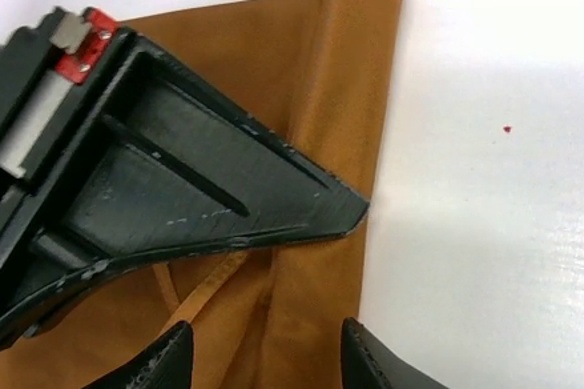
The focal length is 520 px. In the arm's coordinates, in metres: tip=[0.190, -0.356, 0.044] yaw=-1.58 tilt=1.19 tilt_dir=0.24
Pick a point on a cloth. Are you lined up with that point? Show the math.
Cloth: pixel (303, 60)
Going straight down, the gripper lands at: (308, 341)
Gap right in the picture ≈ 0.004 m
Gap up in the picture ≈ 0.104 m
Picture right, in the arm's axes = (cos(yaw), sin(yaw)) = (cos(-1.58), sin(-1.58)) = (-0.009, -1.000)
Picture up, in the arm's axes = (-sin(yaw), cos(yaw)) = (1.000, -0.009)
Move = gap right · picture right + gap up · picture up = 0.004 · (-0.009, -1.000) + 0.104 · (1.000, -0.009) = (0.104, -0.005) m
Target = tip + move = (0.190, -0.356) + (0.104, -0.005) = (0.294, -0.361) m
Length of the move = √(0.104² + (-0.005)²) = 0.104 m
Lined up (within 0.02 m)? 0.104 ≥ 0.02, so no
